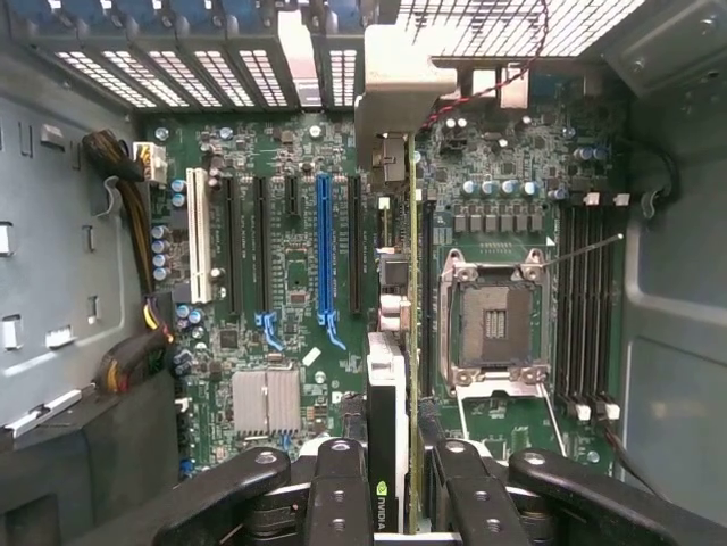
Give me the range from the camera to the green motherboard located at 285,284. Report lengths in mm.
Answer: Close to 302 mm.
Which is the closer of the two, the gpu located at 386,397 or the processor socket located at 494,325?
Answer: The gpu is nearer.
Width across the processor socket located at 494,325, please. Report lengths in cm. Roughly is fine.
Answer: My estimate is 8 cm.
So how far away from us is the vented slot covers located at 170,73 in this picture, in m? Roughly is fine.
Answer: Somewhere near 0.22 m.
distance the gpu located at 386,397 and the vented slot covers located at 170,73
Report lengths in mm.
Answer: roughly 196 mm
